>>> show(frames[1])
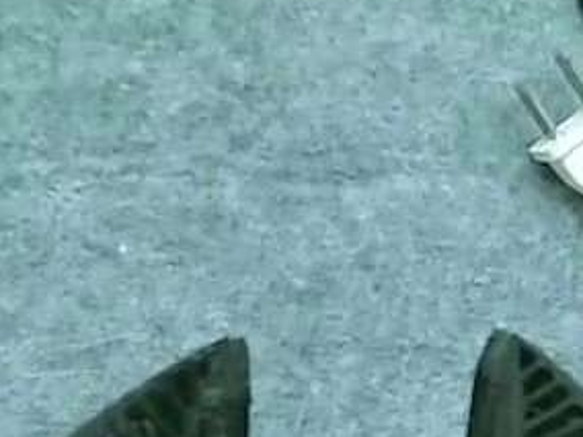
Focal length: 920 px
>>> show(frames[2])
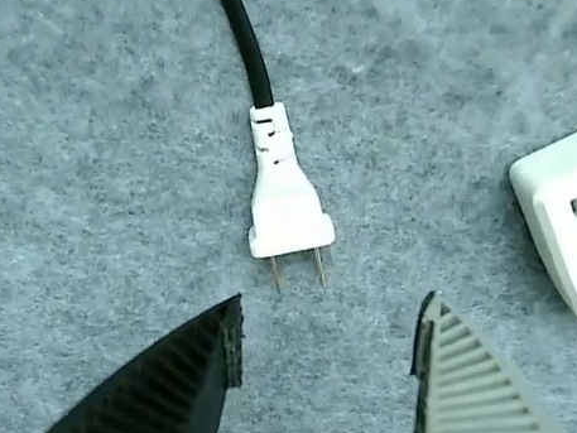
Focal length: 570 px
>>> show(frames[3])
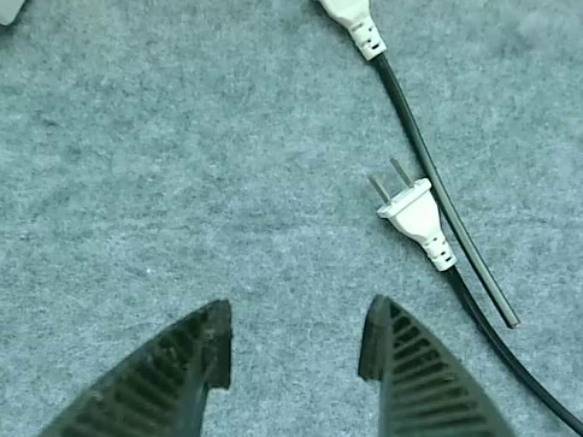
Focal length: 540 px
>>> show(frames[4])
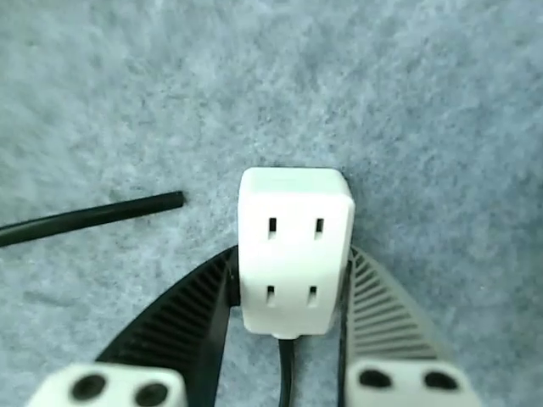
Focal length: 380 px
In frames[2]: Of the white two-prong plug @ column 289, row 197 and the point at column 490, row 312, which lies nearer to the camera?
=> the white two-prong plug @ column 289, row 197
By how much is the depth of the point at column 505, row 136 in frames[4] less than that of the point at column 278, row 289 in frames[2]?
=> 71 mm
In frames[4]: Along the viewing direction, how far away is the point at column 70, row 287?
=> 130 mm
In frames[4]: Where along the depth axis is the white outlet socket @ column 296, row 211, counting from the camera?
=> 93 mm
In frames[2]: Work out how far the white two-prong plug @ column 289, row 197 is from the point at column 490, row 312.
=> 77 mm
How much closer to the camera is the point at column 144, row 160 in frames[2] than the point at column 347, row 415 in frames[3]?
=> 82 mm
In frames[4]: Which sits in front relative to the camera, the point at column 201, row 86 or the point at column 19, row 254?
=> the point at column 201, row 86
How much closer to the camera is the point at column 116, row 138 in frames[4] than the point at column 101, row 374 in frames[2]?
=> 82 mm
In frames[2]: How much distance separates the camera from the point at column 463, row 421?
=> 89 mm
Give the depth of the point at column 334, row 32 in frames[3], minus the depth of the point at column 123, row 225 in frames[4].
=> 122 mm
